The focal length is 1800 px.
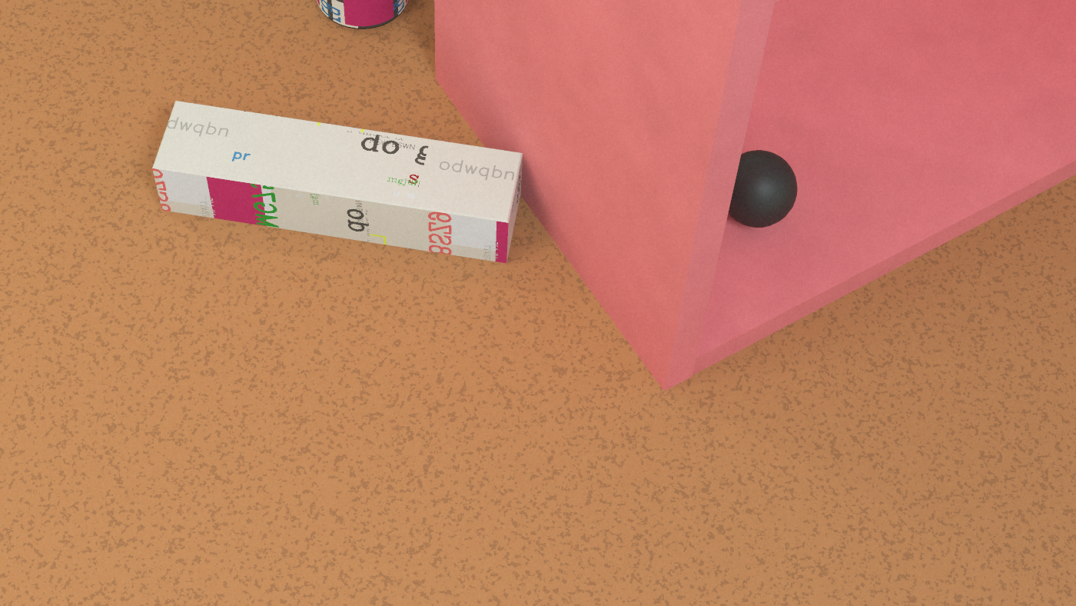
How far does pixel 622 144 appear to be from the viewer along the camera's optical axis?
2.672ft

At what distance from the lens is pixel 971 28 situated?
1019 millimetres

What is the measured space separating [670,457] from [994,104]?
283 millimetres

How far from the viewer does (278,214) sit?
3.064 ft

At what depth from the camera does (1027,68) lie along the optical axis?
1.00 m

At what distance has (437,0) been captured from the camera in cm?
94.6

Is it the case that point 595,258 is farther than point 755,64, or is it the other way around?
point 595,258

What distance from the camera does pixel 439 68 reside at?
991 mm

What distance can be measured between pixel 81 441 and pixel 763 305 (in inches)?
13.56

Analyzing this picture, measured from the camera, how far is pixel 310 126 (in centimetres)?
93.5

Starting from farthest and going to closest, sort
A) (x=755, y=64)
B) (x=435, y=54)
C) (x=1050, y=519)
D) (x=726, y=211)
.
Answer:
(x=435, y=54) → (x=1050, y=519) → (x=726, y=211) → (x=755, y=64)

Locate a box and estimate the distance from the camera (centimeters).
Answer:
(339, 181), 91.7 centimeters

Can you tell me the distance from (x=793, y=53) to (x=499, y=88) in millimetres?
184

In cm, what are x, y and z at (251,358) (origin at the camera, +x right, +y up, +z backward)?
(-14.4, -2.8, -90.3)

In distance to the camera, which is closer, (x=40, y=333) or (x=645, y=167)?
(x=645, y=167)

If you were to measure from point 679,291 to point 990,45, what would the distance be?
0.30 metres

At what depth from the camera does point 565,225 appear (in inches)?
36.37

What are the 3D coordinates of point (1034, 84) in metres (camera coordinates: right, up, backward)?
(0.275, 0.121, -0.998)
